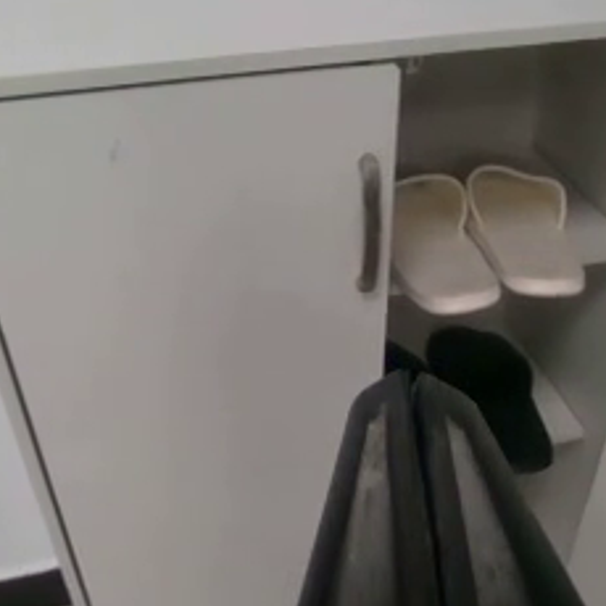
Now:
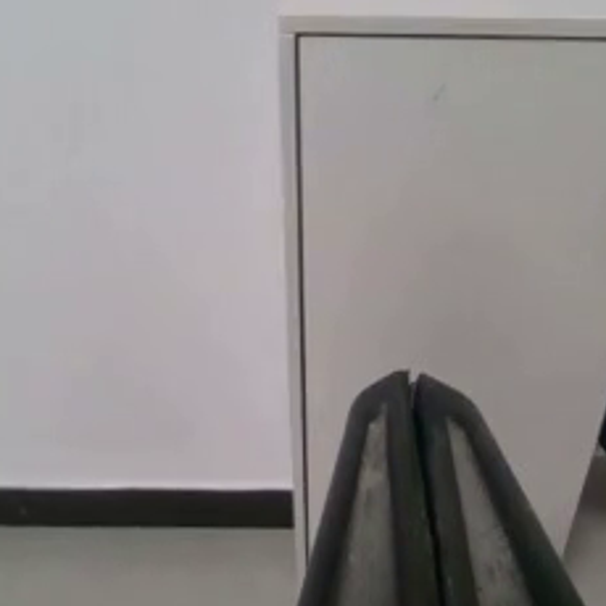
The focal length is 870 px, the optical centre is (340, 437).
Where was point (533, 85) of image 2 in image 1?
[217, 128]
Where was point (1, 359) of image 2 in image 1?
out of view
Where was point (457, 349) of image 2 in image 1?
[206, 411]
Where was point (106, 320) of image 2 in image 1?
out of view
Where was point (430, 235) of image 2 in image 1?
[145, 301]
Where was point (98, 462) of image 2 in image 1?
out of view
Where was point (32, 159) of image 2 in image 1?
out of view
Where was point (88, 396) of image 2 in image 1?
out of view
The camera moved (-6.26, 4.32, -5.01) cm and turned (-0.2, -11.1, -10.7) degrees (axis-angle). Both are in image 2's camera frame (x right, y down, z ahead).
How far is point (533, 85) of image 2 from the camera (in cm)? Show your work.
Match in image 1: (217, 128)
Lens distortion: small
Without the rotation = (217, 128) rotated by (0.2, 11.1, 10.7) degrees = (445, 123)
Disparity in x = 445 - 533 = -88 px
Pixels from centre = 445 - 340 = 105 px
Depth = (focal length * move right - pixels from centre * move ahead) / disparity = (870 * (-6.26) - 105 * (-5.01)) / (-88) = (-5446.2 - (-526.05)) / (-88) = -4920.15 / (-88) = 55.9 cm
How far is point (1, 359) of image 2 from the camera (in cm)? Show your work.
Match in image 1: out of view, so can't triangulate
Estimated depth: about 107.7 cm
